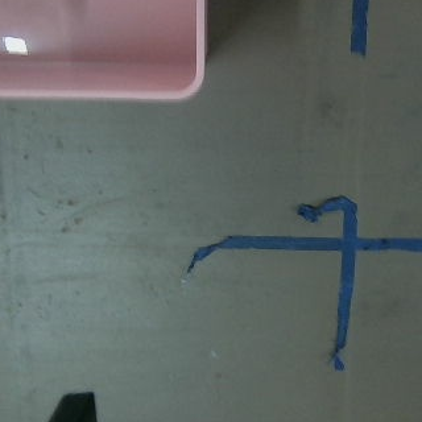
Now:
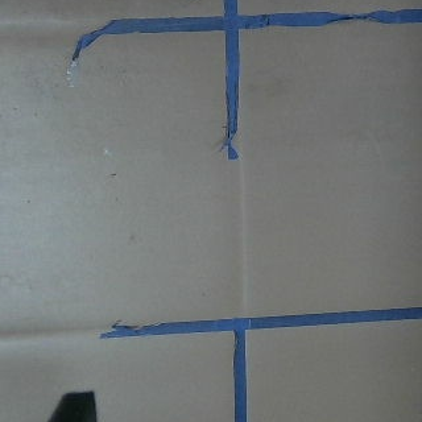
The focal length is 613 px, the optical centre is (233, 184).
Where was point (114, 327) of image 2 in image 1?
out of view
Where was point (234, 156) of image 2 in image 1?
[340, 368]
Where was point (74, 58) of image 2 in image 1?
[189, 269]
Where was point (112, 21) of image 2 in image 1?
[229, 237]
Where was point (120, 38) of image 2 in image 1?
[236, 253]
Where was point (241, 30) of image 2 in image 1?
[359, 252]
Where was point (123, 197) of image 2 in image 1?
[226, 396]
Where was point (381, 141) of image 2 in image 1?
out of view
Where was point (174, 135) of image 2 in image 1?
[282, 344]
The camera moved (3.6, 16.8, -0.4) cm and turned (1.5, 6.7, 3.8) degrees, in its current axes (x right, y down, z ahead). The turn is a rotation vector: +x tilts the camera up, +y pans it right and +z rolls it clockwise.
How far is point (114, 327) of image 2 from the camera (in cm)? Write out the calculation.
Match in image 1: out of view, so can't triangulate
Depth ~ 49.0 cm
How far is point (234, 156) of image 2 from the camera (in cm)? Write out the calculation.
Match in image 1: (340, 368)
Lens distortion: small
With the camera's turn undone = (340, 368) rotated by (-1.5, -6.7, -3.8) degrees = (280, 378)
Parallax in y = 378 - 156 = 222 px
Pixels from centre = 378 - 184 = 194 px
Depth = (focal length * move down - pixels from centre * move ahead) / parallax = (613 * 16.8 - 194 * (-0.4)) / 222 = (10298.4 - (-77.6)) / 222 = 10376 / 222 = 46.7 cm
